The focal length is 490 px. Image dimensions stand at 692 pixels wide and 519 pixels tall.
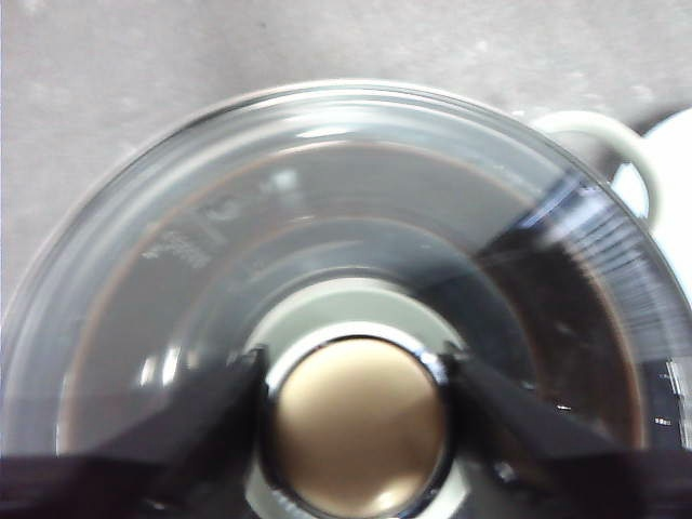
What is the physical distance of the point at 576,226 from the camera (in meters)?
0.157

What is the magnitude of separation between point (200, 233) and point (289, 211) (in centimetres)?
2.9

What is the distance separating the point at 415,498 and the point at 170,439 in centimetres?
4.9

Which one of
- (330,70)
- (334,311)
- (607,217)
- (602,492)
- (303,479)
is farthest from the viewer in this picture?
(330,70)

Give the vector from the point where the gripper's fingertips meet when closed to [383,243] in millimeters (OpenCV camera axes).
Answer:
(10, -32, 36)

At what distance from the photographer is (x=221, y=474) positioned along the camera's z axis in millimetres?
97

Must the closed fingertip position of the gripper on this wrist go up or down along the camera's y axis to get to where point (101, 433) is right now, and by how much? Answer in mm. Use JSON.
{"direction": "down", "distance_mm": 25}

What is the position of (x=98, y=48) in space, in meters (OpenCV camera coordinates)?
(-0.186, -0.155, 0.360)

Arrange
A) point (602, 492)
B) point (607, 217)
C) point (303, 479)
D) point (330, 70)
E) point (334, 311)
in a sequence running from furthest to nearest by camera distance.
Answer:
point (330, 70) > point (607, 217) > point (334, 311) > point (303, 479) > point (602, 492)

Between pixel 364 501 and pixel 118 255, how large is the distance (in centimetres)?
10.5

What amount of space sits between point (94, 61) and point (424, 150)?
1.018 feet

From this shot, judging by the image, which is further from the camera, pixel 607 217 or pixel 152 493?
pixel 607 217

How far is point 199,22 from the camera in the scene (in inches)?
14.21

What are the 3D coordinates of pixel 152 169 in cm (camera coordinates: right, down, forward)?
(-6.3, -2.8, 15.4)

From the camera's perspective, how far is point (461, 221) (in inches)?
6.44

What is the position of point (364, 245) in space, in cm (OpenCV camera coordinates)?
(0.4, -0.5, 16.9)

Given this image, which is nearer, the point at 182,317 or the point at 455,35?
the point at 182,317

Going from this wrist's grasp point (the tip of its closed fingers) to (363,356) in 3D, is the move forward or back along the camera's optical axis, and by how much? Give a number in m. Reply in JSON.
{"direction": "back", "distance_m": 0.030}

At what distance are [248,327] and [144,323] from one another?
0.033 metres

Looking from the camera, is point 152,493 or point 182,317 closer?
point 152,493

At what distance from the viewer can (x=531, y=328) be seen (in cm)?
16.2

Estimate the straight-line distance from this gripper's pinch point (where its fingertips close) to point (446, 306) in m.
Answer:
0.047

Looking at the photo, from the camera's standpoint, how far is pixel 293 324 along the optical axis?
4.81 inches

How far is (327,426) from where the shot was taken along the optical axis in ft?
0.326

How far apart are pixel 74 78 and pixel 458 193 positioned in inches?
12.80

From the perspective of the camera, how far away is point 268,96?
159 millimetres

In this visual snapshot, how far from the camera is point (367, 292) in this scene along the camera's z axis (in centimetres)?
12.7
